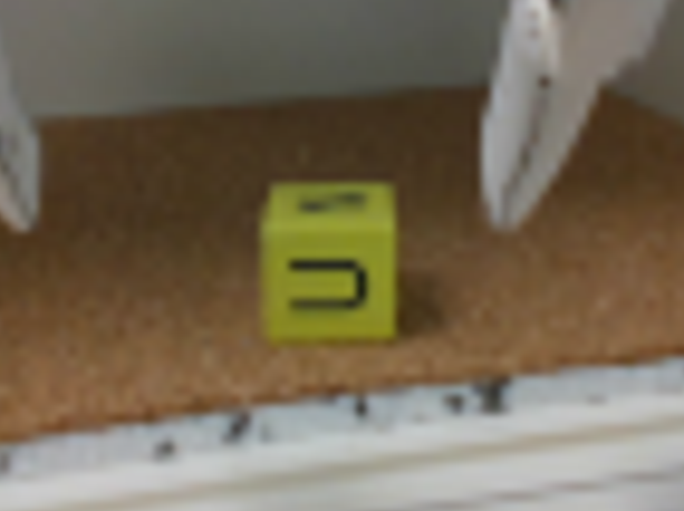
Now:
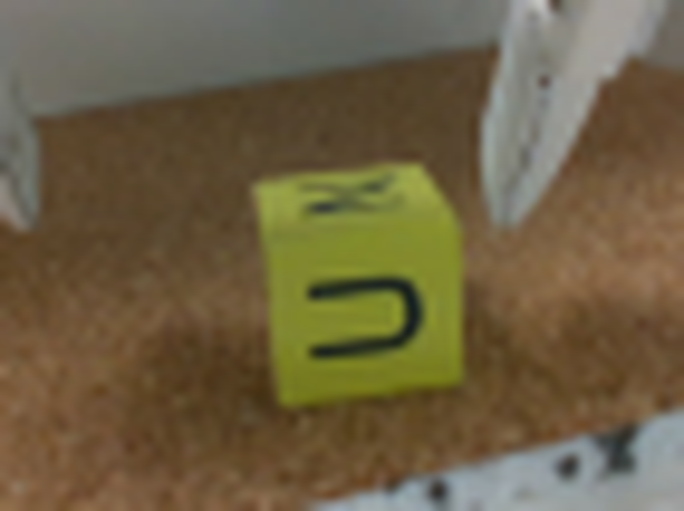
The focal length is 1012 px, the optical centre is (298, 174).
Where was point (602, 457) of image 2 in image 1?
[481, 398]
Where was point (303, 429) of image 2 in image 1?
[278, 356]
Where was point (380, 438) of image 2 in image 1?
[328, 367]
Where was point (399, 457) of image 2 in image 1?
[336, 380]
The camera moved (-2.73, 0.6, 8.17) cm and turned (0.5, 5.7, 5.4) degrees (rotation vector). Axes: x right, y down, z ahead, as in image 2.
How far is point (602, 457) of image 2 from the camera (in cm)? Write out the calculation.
Match in image 1: (481, 398)
Lens distortion: small
Without the rotation = (481, 398) rotated by (-0.5, -5.7, -5.4) degrees = (399, 391)
Parallax in x = 399 − 602 = -203 px
Pixels from centre = 399 − 298 = 101 px
Depth = (focal length × move right − pixels from centre × move ahead) ÷ parallax = (1012 × (-2.73) − 101 × 8.17) ÷ (-203) = (-2762.76 − 825.17) ÷ (-203) = -3587.93 ÷ (-203) = 17.7 cm
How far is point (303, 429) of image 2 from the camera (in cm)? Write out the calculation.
Match in image 1: (278, 356)
Lens distortion: small
Without the rotation = (278, 356) rotated by (-0.5, -5.7, -5.4) degrees = (195, 372)
Parallax in x = 195 − 303 = -108 px
Pixels from centre = 195 − 298 = -103 px
Depth = (focal length × move right − pixels from centre × move ahead) ÷ parallax = (1012 × (-2.73) − (-103) × 8.17) ÷ (-108) = (-2762.76 − (-841.51)) ÷ (-108) = -1921.25 ÷ (-108) = 17.8 cm
